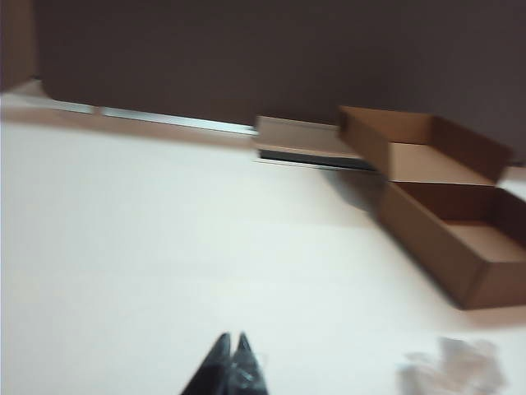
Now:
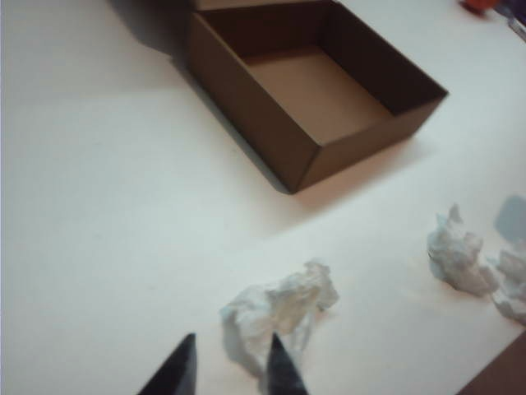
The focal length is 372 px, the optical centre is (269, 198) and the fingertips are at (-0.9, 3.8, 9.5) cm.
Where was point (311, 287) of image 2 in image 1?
[477, 354]
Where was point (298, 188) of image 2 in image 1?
[469, 304]
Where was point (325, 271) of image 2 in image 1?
[492, 349]
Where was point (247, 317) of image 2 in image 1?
[422, 368]
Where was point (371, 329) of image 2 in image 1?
out of view
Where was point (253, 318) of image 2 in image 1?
[427, 369]
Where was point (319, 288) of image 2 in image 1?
[485, 359]
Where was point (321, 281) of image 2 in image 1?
[488, 354]
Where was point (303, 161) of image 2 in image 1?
[471, 273]
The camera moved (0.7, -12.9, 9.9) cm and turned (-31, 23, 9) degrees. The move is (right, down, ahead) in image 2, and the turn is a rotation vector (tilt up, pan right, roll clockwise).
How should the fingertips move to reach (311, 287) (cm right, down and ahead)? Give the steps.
Match in image 1: (477, 354)
Lens distortion: small
Without the rotation = (477, 354) rotated by (31, -23, -9) degrees = (305, 119)
Parallax in y = 119 − 287 = -168 px
Pixels from centre = 119 − 198 = -79 px
Depth = (focal length × move down − pixels from centre × move ahead) ÷ parallax = (372 × (-12.9) − (-79) × 9.9) ÷ (-168) = (-4798.8 − (-782.1)) ÷ (-168) = -4016.7 ÷ (-168) = 23.9 cm
Right of the camera = (x − centre x) × depth ÷ focal length = (311 − 269) × 23.9 ÷ 372 = 2.7 cm
Down from the camera = (y − centre y) × depth ÷ focal length = (287 − 198) × 23.9 ÷ 372 = 5.7 cm
From the fingertips = (right, down, depth) − fingertips = (2.7, 5.7, 23.9) − (-0.9, 3.8, 9.5) = (3.6, 1.9, 14.4) cm
Between the fingers? no
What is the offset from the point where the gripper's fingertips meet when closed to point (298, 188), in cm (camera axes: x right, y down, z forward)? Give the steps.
Match in image 1: (469, 304)
Lens distortion: small
Without the rotation = (469, 304) rotated by (31, -23, -9) degrees = (299, 77)
Parallax in y = 77 − 188 = -111 px
Pixels from centre = 77 − 198 = -121 px
Depth = (focal length × move down − pixels from centre × move ahead) ÷ parallax = (372 × (-12.9) − (-121) × 9.9) ÷ (-111) = (-4798.8 − (-1197.9)) ÷ (-111) = -3600.9 ÷ (-111) = 32.4 cm
Right of the camera = (x − centre x) × depth ÷ focal length = (298 − 269) × 32.4 ÷ 372 = 2.5 cm
Down from the camera = (y − centre y) × depth ÷ focal length = (188 − 198) × 32.4 ÷ 372 = -0.9 cm
From the fingertips = (right, down, depth) − fingertips = (2.5, -0.9, 32.4) − (-0.9, 3.8, 9.5) = (3.4, -4.7, 22.9) cm
Between the fingers? no
